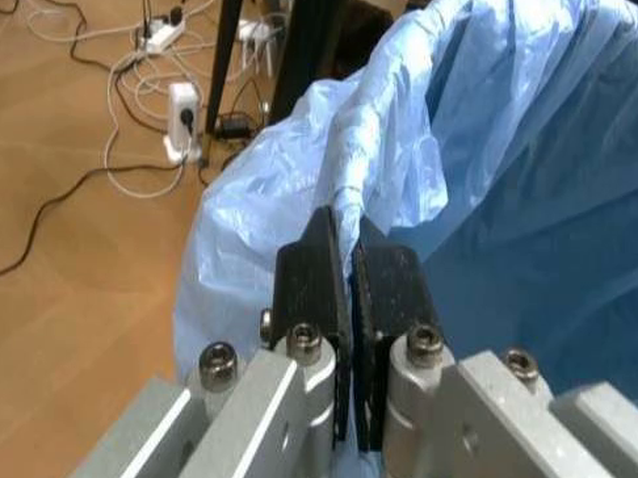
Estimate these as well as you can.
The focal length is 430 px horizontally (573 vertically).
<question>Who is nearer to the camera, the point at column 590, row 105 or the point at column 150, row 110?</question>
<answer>The point at column 590, row 105 and the point at column 150, row 110 differ in depth, and the closer of them is the point at column 590, row 105.</answer>
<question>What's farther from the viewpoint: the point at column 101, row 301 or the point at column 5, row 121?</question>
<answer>Of the point at column 101, row 301 and the point at column 5, row 121, the camera is farther from the point at column 5, row 121.</answer>
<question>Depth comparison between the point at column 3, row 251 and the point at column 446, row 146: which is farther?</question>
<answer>Of the pair the point at column 3, row 251 and the point at column 446, row 146, the one farther out is the point at column 3, row 251.</answer>
